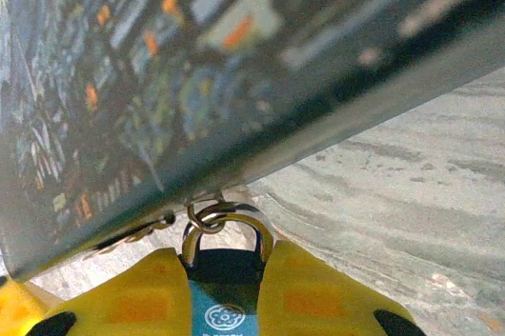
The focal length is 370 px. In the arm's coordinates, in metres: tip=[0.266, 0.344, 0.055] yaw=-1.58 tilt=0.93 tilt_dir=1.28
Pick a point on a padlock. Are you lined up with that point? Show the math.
Padlock: pixel (223, 319)
Where the gripper would land if lowered straight down: (223, 269)
Error right in the picture ≈ 0.004 m
Error up in the picture ≈ -0.010 m
Picture right, in the arm's axes = (cos(yaw), sin(yaw)) = (cos(-1.58), sin(-1.58)) = (-0.009, -1.000)
Picture up, in the arm's axes = (-sin(yaw), cos(yaw)) = (1.000, -0.009)
Move = error right × picture right + error up × picture up = 0.004 × (-0.009, -1.000) + (-0.010) × (1.000, -0.009) = (-0.010, -0.004) m
Target = tip + move = (0.266, 0.344) + (-0.010, -0.004) = (0.256, 0.340) m
Distance to move = √((-0.010)² + (-0.004)²) = 0.011 m
Lined up (within 0.02 m)? 0.011 < 0.02, so yes
